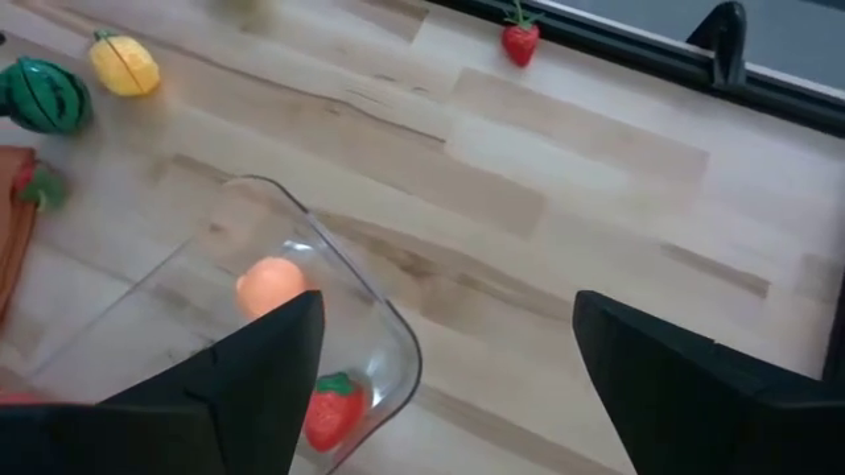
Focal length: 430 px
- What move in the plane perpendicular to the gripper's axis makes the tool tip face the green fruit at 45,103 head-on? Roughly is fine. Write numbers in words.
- Thirty-two centimetres left, four centimetres up
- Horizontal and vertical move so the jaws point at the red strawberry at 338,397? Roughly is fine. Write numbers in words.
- Seven centimetres left, fifteen centimetres down
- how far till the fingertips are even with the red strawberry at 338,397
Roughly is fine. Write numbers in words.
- Fourteen centimetres
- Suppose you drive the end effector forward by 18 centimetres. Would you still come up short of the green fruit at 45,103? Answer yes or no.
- Yes
